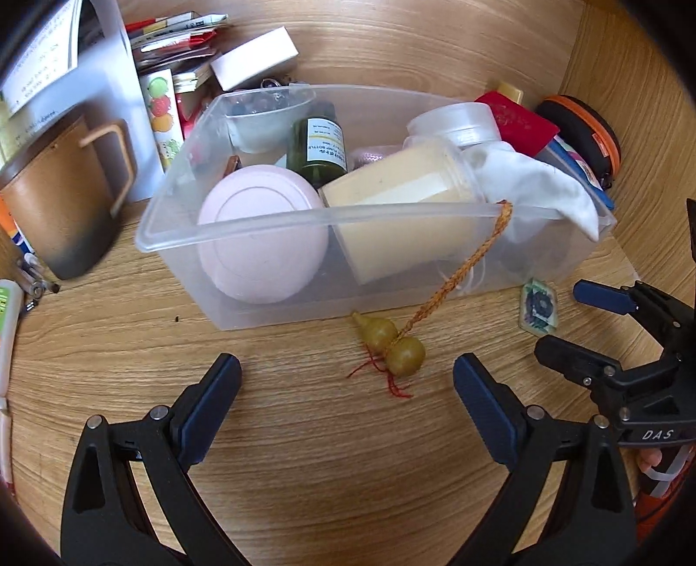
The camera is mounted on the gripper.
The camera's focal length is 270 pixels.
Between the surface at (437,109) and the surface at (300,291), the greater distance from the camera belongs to the surface at (437,109).
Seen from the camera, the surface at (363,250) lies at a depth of 0.095m.
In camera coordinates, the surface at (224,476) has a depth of 0.086m.
